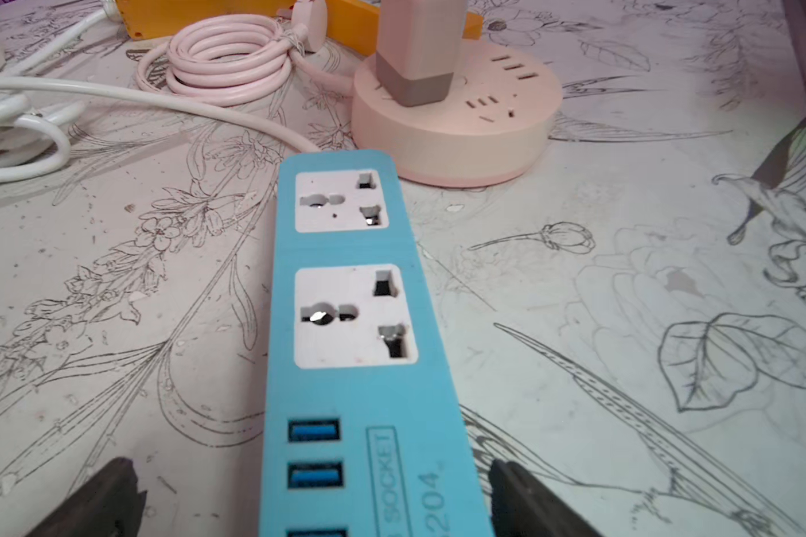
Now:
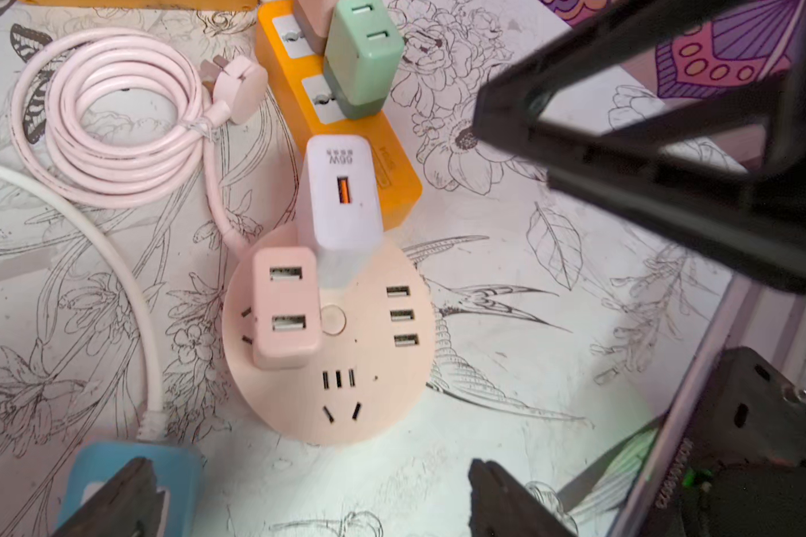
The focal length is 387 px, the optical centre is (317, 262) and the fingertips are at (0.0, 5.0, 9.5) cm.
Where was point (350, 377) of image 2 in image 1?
[491, 99]
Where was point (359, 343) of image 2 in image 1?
[487, 83]
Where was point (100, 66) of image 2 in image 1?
[201, 34]
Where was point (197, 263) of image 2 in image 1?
[312, 118]
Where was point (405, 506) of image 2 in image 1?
[599, 212]
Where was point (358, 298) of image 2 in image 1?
[470, 66]
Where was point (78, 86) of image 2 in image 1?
[188, 46]
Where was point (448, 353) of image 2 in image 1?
[566, 120]
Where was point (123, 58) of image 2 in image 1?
[216, 30]
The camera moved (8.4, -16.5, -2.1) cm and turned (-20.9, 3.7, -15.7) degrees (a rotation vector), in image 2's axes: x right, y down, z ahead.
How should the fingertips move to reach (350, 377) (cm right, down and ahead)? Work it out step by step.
Same point in image 1: (491, 99)
Lens distortion: small
With the camera's turn undone = (491, 99) rotated by (20.9, -3.7, 15.7) degrees = (564, -27)
Disparity in y = -27 - 377 = -404 px
Pixels from centre = -27 - 262 = -289 px
Depth = (focal length · move down - pixels from centre · move ahead) / disparity = (387 · (-16.5) - (-289) · (-2.1)) / (-404) = (-6385.5 - 606.9) / (-404) = -6992.4 / (-404) = 17.3 cm
Right of the camera ≈ 1.5 cm
Down from the camera ≈ 4.8 cm
Offset = (right, down, depth) - fingertips = (1.5, 4.8, 17.3) - (0.0, 5.0, 9.5) = (1.5, -0.2, 7.8) cm
Between the fingers? no
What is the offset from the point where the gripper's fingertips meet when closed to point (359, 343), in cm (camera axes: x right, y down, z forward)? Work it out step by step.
Same point in image 1: (487, 83)
Lens distortion: small
With the camera's turn undone = (487, 83) rotated by (20.9, -3.7, 15.7) degrees = (569, -51)
Disparity in y = -51 - 343 = -394 px
Pixels from centre = -51 - 262 = -313 px
Depth = (focal length · move down - pixels from centre · move ahead) / disparity = (387 · (-16.5) - (-313) · (-2.1)) / (-394) = (-6385.5 - 657.3) / (-394) = -7042.8 / (-394) = 17.9 cm
Right of the camera ≈ 2.0 cm
Down from the camera ≈ 3.5 cm
Offset = (right, down, depth) - fingertips = (2.0, 3.5, 17.9) - (0.0, 5.0, 9.5) = (2.0, -1.5, 8.4) cm
Between the fingers? no
